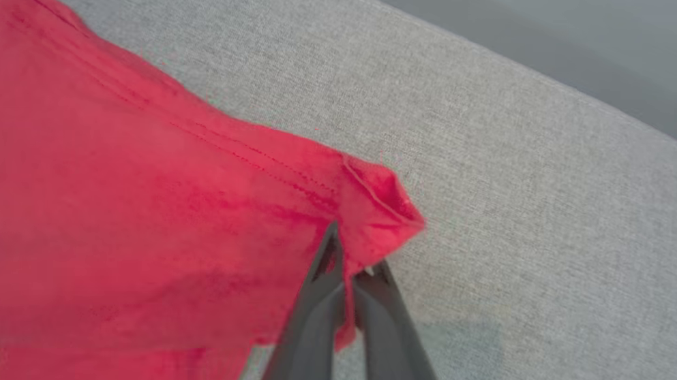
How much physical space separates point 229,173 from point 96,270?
72 mm

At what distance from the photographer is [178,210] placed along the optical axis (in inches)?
6.08

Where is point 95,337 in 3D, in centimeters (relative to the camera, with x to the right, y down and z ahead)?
(-10.6, 6.4, 13.9)

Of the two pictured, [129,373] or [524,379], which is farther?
[524,379]

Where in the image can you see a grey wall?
(583, 23)

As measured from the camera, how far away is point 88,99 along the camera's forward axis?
157 millimetres

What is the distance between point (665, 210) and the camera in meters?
0.19

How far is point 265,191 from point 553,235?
5.98 inches

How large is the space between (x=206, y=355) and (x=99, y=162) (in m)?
0.10

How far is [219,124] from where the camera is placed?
0.530 feet

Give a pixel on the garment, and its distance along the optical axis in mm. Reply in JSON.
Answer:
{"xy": [71, 194], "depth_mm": 148}

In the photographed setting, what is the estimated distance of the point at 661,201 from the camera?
190mm

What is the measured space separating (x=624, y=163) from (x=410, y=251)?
14.2 centimetres

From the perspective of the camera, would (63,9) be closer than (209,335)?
No

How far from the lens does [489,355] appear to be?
0.16 m

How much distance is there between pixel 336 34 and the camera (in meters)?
0.19

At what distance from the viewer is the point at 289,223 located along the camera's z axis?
0.520 ft

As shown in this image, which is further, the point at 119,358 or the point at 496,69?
the point at 496,69

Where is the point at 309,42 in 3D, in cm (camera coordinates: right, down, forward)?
(-1.6, -8.0, 18.4)
